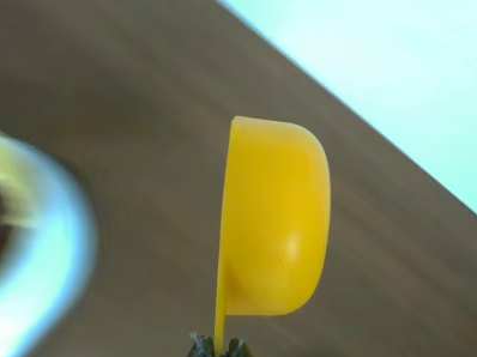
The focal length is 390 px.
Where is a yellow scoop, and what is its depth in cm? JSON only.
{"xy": [275, 213], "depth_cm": 10.5}
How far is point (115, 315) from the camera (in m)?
0.29
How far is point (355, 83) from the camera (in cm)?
40.5
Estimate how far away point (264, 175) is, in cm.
10.9
